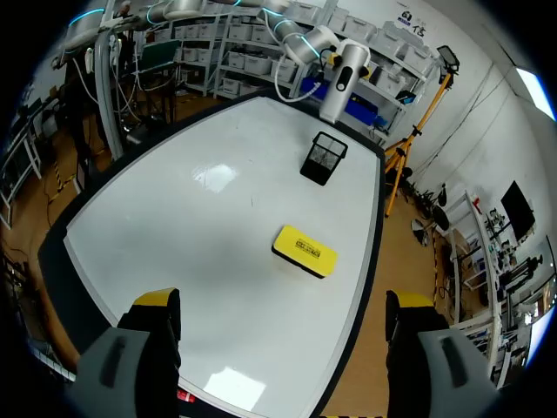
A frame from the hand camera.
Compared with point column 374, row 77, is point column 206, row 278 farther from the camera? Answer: no
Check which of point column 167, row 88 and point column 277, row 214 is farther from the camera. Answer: point column 167, row 88
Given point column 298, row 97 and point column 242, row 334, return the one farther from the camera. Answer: point column 298, row 97
